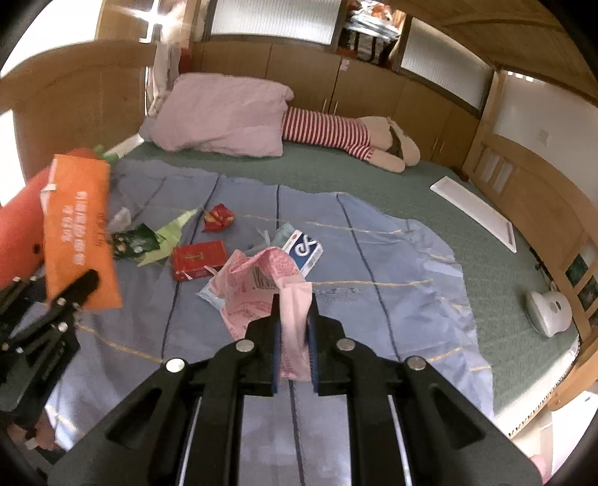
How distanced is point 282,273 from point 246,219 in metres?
0.37

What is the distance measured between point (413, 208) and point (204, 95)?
2.818 feet

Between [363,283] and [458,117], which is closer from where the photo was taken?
[363,283]

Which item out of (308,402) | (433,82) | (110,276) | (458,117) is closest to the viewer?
(110,276)

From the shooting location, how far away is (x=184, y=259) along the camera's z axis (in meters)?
0.33

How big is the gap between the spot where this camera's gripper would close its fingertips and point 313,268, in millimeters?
271

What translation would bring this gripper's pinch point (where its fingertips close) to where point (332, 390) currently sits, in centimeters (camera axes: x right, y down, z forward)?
(1.1, 1.1, -6.6)

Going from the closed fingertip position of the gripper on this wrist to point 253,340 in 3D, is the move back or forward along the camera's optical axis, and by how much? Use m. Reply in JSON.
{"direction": "back", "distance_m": 0.046}

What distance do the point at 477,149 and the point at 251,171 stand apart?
61.27 inches

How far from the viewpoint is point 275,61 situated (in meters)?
0.95

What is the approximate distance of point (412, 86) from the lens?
1004 millimetres

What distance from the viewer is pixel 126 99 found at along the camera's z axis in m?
0.57

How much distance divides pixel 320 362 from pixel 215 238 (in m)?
0.38

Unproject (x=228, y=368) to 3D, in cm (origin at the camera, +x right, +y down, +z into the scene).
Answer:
(-2.2, 3.9, 6.3)

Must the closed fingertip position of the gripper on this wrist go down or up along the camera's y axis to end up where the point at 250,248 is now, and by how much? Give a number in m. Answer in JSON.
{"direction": "up", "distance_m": 0.028}

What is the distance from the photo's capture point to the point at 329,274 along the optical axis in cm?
39.5

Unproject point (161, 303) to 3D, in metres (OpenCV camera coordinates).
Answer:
(-0.197, 0.087, 0.287)

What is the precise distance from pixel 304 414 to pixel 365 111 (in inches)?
54.62

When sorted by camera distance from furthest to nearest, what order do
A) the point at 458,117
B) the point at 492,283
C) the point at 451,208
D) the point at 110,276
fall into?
the point at 458,117 → the point at 451,208 → the point at 492,283 → the point at 110,276

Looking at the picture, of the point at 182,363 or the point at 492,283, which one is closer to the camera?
the point at 182,363

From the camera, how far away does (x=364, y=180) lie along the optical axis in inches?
29.80

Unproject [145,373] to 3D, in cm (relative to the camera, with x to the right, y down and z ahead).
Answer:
(-18.8, 16.2, 20.6)

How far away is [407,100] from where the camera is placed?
106.5 centimetres

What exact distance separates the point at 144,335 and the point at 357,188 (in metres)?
0.67

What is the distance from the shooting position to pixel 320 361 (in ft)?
0.23

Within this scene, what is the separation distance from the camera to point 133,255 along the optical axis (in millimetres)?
316

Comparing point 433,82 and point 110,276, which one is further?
point 433,82
